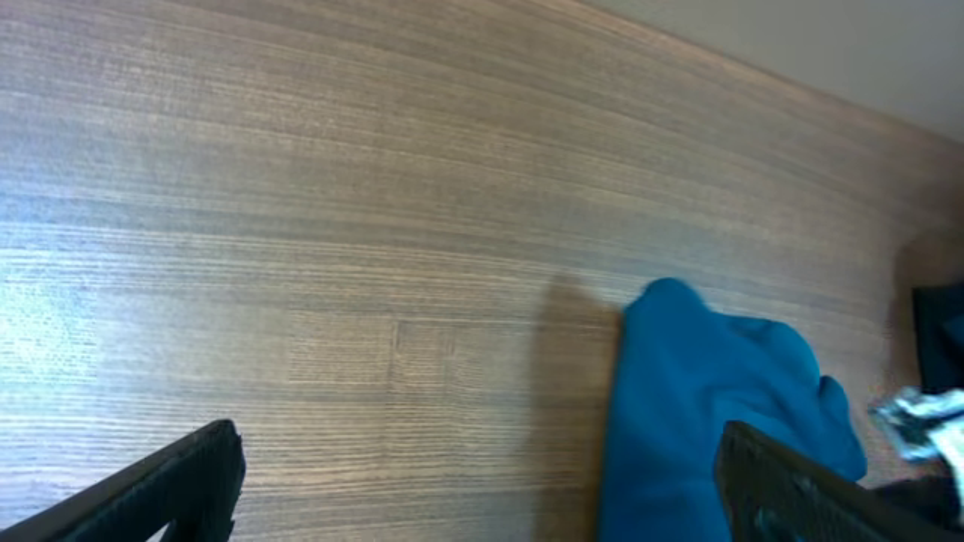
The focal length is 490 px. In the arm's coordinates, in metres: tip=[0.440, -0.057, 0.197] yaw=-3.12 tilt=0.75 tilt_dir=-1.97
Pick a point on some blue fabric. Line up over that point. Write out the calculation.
Blue fabric: pixel (714, 368)
Where the gripper would land: (351, 400)
Gap right in the image ≈ 0.255 m
Gap up in the image ≈ 0.022 m
Image right, in the arm's axes = (cos(yaw), sin(yaw)) = (cos(-3.12), sin(-3.12)) = (-1.000, -0.022)
Image up, in the arm's axes = (-sin(yaw), cos(yaw)) = (0.022, -1.000)
Move = gap right × image right + gap up × image up = 0.255 × (-1.000, -0.022) + 0.022 × (0.022, -1.000) = (-0.255, -0.028) m
New position = tip + move = (0.440, -0.057) + (-0.255, -0.028) = (0.185, -0.085) m
Length of the move = √((-0.255)² + (-0.028)²) = 0.257 m
Lined up before the move (within 0.02 m)? 0.257 ≥ 0.02, so no
